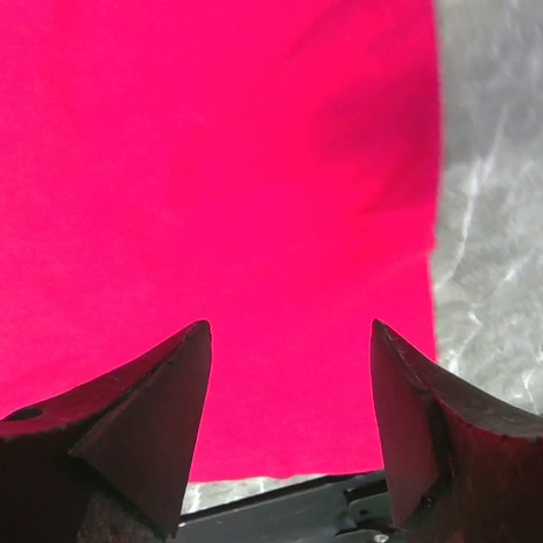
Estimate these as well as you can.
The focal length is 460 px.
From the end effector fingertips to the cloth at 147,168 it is 10.1cm.
